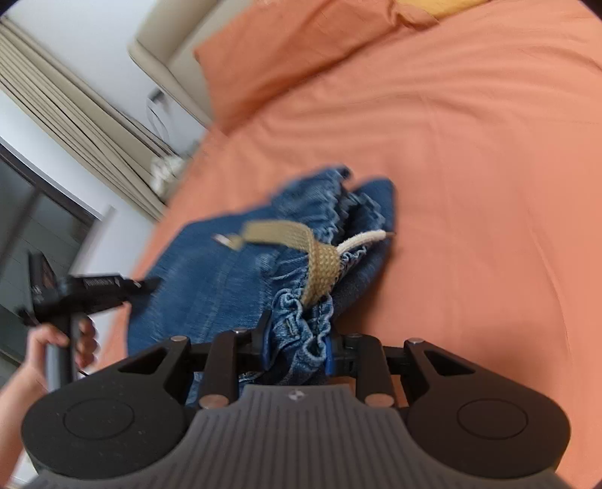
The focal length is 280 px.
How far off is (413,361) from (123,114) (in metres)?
1.826

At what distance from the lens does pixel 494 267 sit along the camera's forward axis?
0.150 m

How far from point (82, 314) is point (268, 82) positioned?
61.9cm

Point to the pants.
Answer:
(232, 270)

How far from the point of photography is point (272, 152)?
0.461 meters

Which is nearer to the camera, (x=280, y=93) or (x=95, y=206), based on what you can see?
(x=280, y=93)

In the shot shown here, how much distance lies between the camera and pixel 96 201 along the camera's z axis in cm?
121.4

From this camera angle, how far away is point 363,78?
39.6 cm

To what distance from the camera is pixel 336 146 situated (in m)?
0.338

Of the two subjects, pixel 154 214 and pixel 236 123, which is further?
pixel 154 214

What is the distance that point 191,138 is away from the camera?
4.445 ft

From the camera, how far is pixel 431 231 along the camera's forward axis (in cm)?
19.5

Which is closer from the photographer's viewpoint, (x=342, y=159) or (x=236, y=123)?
(x=342, y=159)

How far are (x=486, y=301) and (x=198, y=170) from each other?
80.9cm

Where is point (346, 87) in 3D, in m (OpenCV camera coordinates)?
(0.080, -0.289, 0.417)

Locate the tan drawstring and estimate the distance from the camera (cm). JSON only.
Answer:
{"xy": [319, 259], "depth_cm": 14.5}

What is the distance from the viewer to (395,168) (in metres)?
0.251

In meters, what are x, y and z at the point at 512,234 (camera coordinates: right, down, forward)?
(0.143, -0.014, 0.149)

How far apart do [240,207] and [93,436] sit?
16.33 inches
